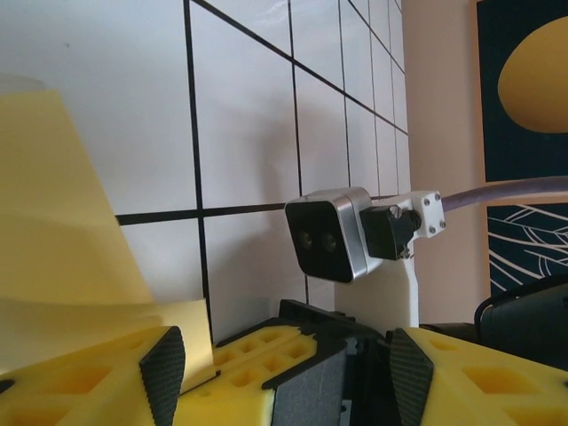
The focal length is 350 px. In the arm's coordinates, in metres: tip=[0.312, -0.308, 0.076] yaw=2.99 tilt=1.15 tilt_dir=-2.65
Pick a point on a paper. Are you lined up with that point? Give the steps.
Paper: at (64, 248)
Where the gripper would land if it went straight down: (128, 320)
Offset right in the picture ≈ -0.024 m
Offset up in the picture ≈ 0.026 m
Picture right, in the arm's axes = (cos(yaw), sin(yaw)) = (cos(2.99), sin(2.99)) = (-0.989, 0.151)
Picture up, in the arm's axes = (-sin(yaw), cos(yaw)) = (-0.151, -0.989)
Move = offset right * picture right + offset up * picture up = -0.024 * (-0.989, 0.151) + 0.026 * (-0.151, -0.989) = (0.020, -0.029) m
New position = tip + move = (0.312, -0.308) + (0.020, -0.029) = (0.332, -0.337) m
Distance to move = sqrt(0.020^2 + (-0.029)^2) = 0.035 m
Lined up (within 0.02 m)? 0.035 >= 0.02, so no
